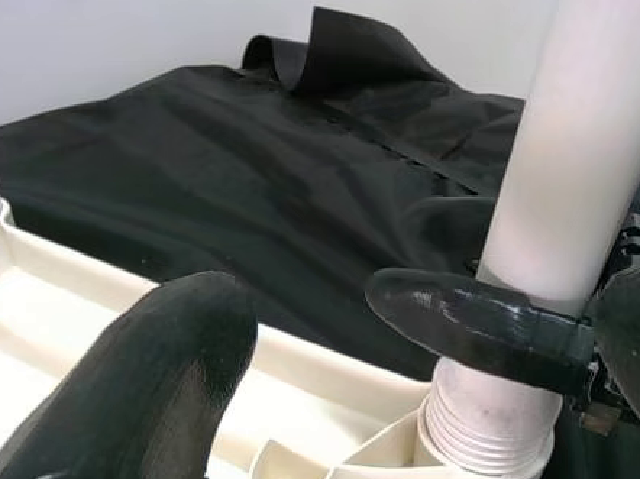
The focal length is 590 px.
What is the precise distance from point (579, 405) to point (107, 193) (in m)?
0.364

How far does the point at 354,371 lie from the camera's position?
27.9cm

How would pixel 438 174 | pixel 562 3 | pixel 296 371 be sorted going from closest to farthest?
pixel 562 3 < pixel 296 371 < pixel 438 174

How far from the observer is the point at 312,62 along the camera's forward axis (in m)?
0.575

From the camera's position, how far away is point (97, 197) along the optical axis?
0.435 m

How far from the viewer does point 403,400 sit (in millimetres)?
269

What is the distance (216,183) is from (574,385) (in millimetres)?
329

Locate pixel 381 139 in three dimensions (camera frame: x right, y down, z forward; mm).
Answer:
(54, -86, 510)

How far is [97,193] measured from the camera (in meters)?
0.441

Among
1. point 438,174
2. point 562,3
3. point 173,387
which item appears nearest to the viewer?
point 173,387

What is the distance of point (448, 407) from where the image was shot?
0.721ft

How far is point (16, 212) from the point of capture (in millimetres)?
423

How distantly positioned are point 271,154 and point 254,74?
209 millimetres

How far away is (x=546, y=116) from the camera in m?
0.153

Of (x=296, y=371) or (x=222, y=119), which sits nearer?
(x=296, y=371)

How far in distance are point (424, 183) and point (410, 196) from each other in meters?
0.023

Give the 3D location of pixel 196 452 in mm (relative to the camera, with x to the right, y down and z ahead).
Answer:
(-16, 28, 78)

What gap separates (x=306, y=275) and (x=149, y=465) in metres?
0.301

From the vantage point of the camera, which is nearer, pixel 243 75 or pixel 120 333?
pixel 120 333

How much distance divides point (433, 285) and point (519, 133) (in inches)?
2.01

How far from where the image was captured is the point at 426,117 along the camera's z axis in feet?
1.725

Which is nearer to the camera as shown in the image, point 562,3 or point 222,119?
point 562,3

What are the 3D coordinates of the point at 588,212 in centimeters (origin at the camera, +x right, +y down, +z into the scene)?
(7.4, -0.8, 15.6)
